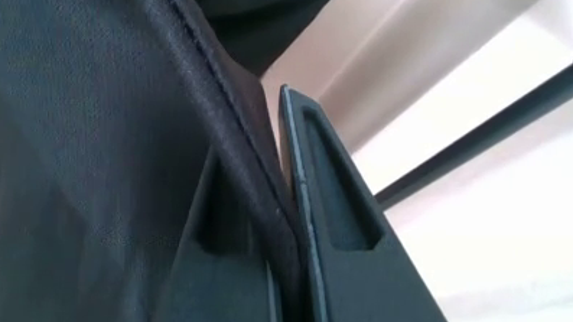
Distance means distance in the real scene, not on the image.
The spot at pixel (427, 217) and the spot at pixel (432, 20) sit about 36.5 cm from each other.
Straight-line distance, the spot at pixel (364, 146) to the spot at pixel (443, 244): 22.0 cm.
The distance of the spot at pixel (449, 185) from the spot at pixel (407, 23) is about 28.0 cm.
The spot at pixel (449, 215) sits deeper in the scene than the spot at pixel (432, 20), by 20.3 cm.
Along the camera's viewing axis, the spot at pixel (443, 244) is 85.8 cm out.
The distance from the camera to the spot at pixel (427, 217) is 84.5 cm.
Of the two, the spot at pixel (364, 146) and the spot at pixel (407, 23), the farther is the spot at pixel (364, 146).
